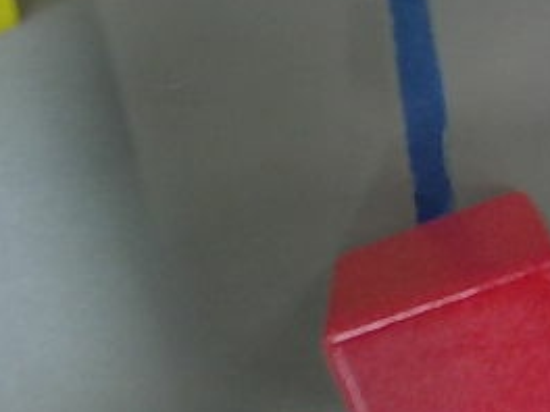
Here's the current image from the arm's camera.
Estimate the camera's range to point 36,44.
22.2 cm
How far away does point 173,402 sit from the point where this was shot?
24.4 cm
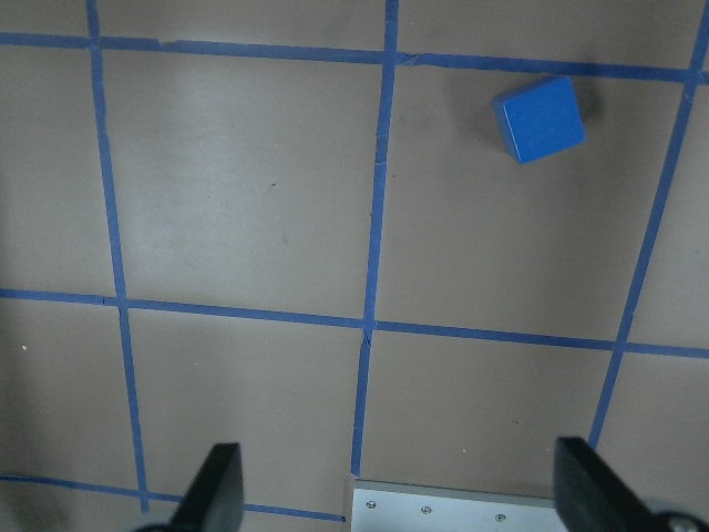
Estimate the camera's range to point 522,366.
50.3 cm
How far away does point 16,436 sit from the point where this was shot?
58.8 cm
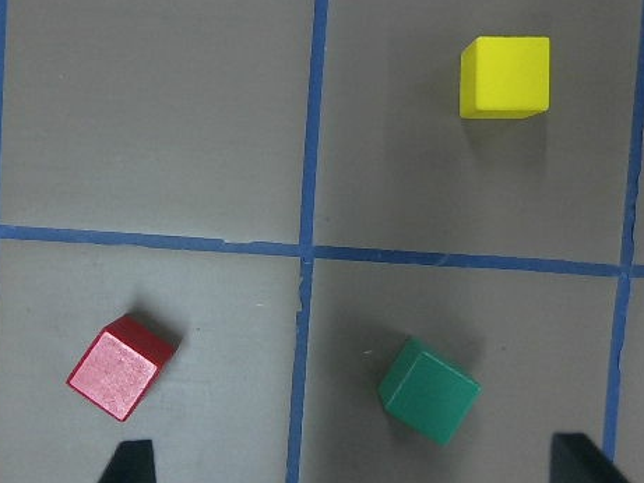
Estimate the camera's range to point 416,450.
50.4 cm
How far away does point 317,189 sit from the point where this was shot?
48.7 cm
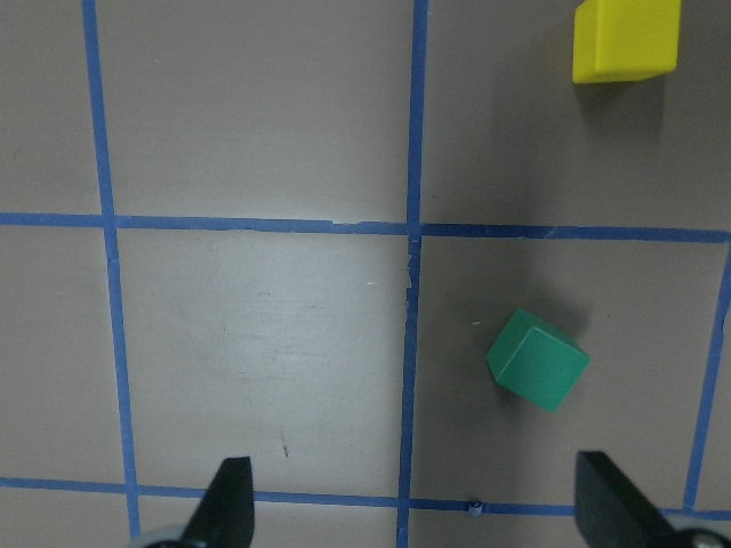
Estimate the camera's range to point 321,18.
37.5 cm
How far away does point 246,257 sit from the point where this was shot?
41.7 cm
